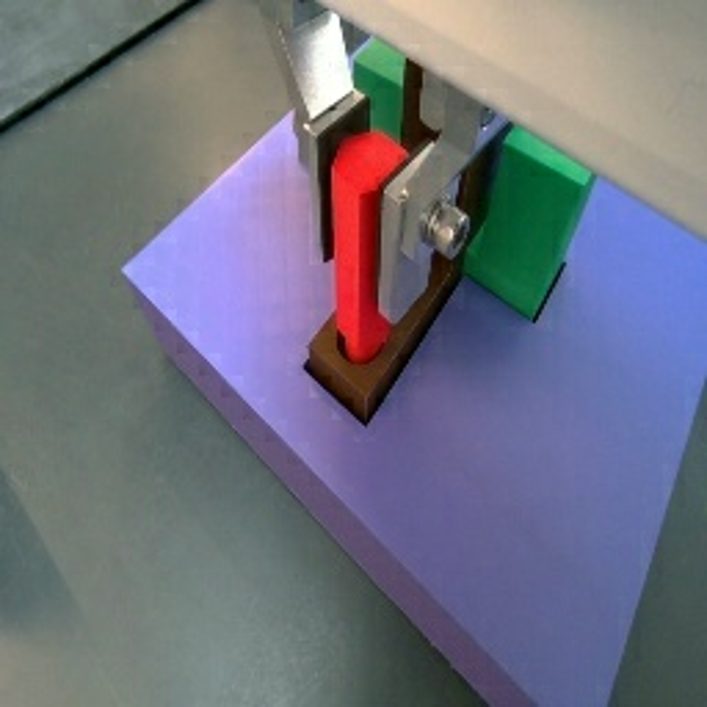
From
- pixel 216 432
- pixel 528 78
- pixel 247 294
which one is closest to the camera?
pixel 528 78

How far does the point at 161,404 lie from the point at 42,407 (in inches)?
2.65

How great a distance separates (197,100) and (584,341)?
32.2 centimetres

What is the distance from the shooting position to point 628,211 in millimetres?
213

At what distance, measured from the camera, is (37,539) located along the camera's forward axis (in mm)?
206

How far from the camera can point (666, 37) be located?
54mm

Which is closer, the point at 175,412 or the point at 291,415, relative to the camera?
the point at 291,415

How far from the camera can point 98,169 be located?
1.058ft

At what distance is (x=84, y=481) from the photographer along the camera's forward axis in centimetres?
21.8

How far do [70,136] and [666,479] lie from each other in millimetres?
418

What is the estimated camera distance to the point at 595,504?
0.152 m

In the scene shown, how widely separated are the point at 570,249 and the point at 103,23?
0.412m

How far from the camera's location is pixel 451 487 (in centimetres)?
15.6

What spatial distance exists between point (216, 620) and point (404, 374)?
0.116m

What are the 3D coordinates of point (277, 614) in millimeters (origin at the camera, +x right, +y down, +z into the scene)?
(-30, 87, 190)

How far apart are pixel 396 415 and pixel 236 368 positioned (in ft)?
0.223

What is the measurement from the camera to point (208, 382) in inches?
8.05

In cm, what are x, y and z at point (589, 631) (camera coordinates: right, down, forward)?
(7.7, 6.6, 13.5)

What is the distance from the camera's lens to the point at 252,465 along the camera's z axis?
220 millimetres

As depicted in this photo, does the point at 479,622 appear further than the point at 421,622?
No

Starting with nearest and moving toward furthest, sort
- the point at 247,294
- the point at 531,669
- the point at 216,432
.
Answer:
1. the point at 531,669
2. the point at 247,294
3. the point at 216,432

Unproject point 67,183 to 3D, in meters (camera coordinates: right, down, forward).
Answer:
(-0.206, -0.095, 0.317)
